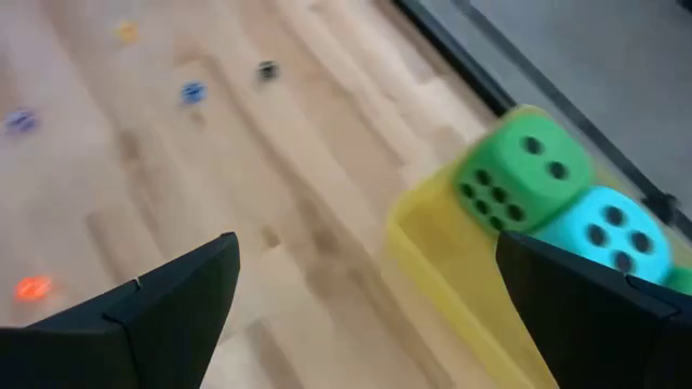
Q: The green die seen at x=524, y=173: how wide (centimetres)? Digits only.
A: 10.3
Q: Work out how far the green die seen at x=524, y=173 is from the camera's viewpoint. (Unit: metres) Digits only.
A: 0.272
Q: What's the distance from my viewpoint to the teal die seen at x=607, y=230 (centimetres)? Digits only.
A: 25.9
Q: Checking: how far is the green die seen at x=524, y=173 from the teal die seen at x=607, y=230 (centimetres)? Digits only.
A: 7.1
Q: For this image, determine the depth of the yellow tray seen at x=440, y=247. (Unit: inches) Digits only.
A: 12.8
